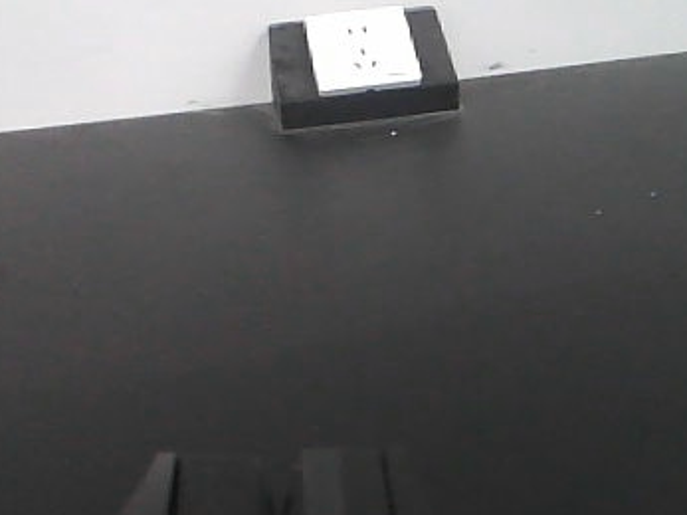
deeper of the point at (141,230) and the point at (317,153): the point at (317,153)
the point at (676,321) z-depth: 48 cm
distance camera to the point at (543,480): 38 cm
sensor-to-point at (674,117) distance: 75 cm
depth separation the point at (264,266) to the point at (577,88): 27 cm
